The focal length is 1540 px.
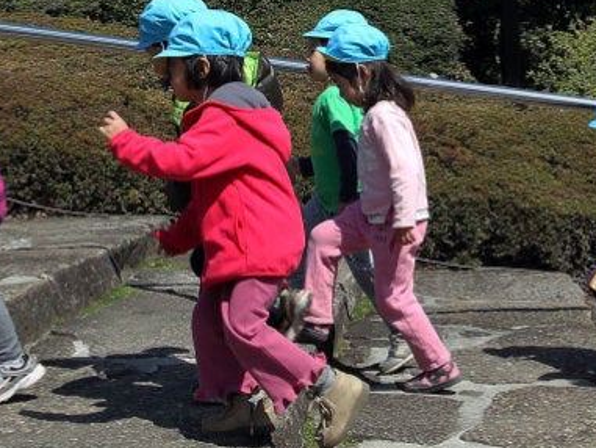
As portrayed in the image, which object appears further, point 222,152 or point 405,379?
point 405,379

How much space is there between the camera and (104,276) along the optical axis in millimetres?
6253

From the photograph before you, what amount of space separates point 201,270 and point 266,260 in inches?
30.2

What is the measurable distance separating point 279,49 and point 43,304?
469 cm

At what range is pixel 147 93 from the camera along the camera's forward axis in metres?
8.24

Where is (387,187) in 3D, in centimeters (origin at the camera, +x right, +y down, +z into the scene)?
(30, -12, 518)

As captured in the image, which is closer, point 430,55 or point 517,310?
point 517,310

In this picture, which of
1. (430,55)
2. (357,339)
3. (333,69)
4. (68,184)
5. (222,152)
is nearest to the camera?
(222,152)

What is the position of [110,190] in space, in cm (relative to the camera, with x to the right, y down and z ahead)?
(-93, -17, 760)

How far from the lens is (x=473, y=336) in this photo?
6.33 meters

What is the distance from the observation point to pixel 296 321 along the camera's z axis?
4.33 m

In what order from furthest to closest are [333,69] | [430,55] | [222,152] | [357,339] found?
[430,55], [357,339], [333,69], [222,152]

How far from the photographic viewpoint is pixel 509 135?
808 centimetres

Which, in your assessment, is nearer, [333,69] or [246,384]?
[246,384]

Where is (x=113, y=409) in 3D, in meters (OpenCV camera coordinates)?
(-0.55, 0.55, 4.59)

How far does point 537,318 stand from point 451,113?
1.96m

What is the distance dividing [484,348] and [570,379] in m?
0.55

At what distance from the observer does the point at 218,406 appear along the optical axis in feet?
14.9

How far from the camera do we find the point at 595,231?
755 cm

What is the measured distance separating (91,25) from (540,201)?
12.9ft

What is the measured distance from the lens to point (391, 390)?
216 inches

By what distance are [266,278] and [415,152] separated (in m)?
1.13

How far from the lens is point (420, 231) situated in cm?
523
